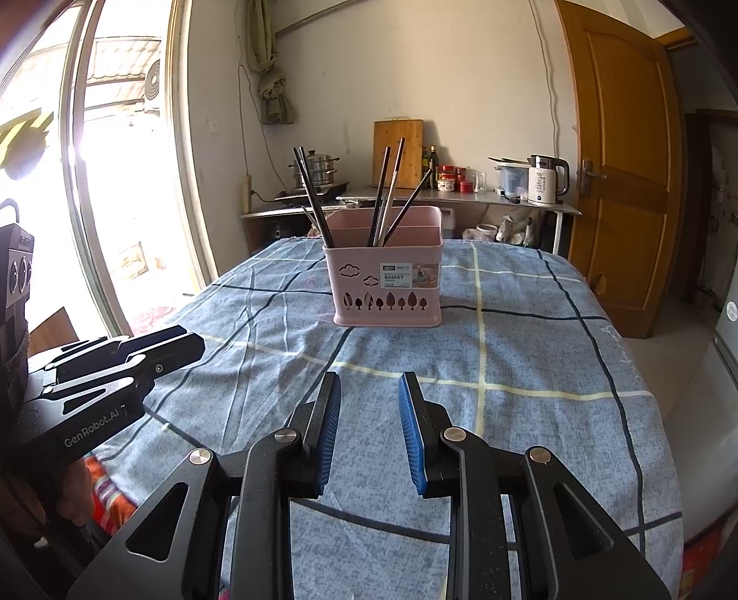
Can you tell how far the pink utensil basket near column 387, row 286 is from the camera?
approximately 13.9 inches

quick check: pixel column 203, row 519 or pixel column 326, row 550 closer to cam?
pixel column 203, row 519

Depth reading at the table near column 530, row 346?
approximately 11.8 inches

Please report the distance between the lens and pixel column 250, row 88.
approximately 50.9 inches

